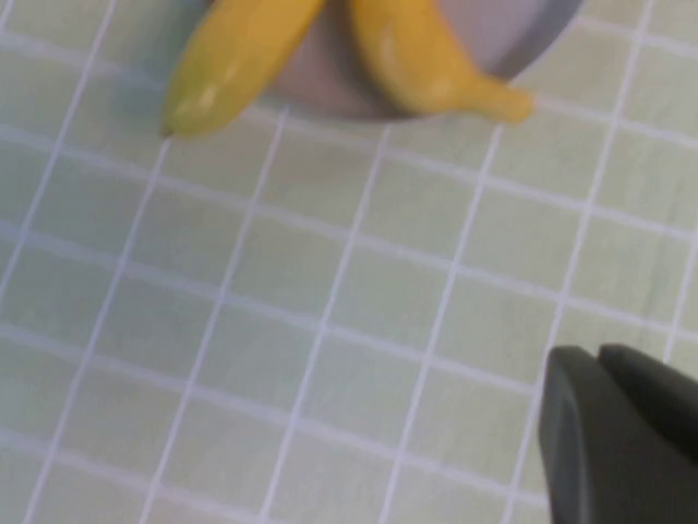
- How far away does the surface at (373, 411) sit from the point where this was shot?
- The camera is 28.3 centimetres from the surface at (373, 411).
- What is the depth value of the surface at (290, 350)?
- Depth: 28.7 centimetres.
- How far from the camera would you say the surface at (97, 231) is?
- I'd say 29.3 centimetres.
